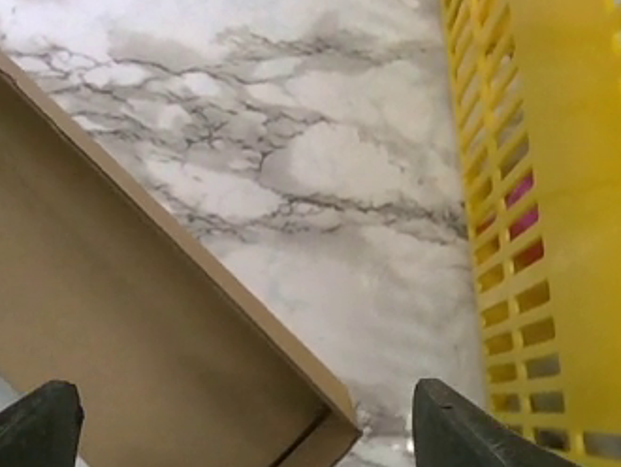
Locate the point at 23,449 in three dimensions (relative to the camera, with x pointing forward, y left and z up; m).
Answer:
(0.111, 0.045, -0.034)

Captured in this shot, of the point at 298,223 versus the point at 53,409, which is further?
the point at 298,223

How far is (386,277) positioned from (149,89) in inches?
6.59

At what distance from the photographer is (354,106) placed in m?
0.43

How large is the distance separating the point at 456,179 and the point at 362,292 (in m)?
0.09

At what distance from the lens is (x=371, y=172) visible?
0.42m

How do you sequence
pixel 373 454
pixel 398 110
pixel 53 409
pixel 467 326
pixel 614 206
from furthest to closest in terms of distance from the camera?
pixel 398 110
pixel 467 326
pixel 373 454
pixel 614 206
pixel 53 409

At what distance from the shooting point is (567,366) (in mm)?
282

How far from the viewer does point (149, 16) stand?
1.400 feet

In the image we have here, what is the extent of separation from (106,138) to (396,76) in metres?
0.17

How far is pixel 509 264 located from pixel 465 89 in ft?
0.35

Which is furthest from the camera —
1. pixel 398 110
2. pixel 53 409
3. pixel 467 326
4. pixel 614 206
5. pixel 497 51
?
pixel 398 110

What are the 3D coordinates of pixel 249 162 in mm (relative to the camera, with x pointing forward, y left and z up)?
(411, 34, 38)

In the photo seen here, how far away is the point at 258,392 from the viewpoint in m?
0.21

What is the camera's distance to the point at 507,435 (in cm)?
10.8

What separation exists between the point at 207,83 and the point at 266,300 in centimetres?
12.7

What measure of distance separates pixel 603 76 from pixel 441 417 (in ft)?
0.55

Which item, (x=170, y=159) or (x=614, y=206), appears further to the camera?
(x=170, y=159)

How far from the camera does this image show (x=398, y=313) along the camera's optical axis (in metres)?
0.40

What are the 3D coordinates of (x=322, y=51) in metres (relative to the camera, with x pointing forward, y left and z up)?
(0.438, -0.006, 0.104)

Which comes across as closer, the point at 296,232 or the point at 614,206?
the point at 614,206

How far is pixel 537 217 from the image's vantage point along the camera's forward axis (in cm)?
31.4

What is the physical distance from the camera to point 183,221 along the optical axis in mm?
396
